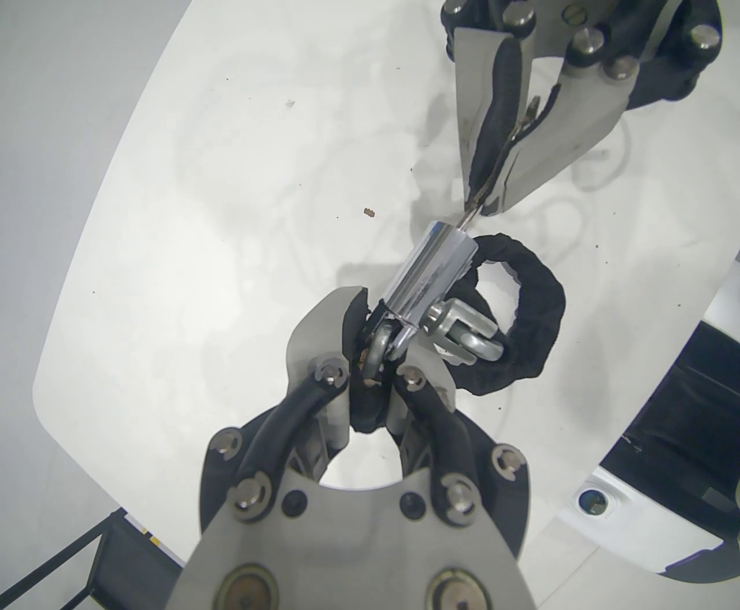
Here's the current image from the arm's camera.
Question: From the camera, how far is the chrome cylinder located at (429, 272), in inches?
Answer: 3.8

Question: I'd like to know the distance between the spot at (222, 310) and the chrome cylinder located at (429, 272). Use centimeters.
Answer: 26.2

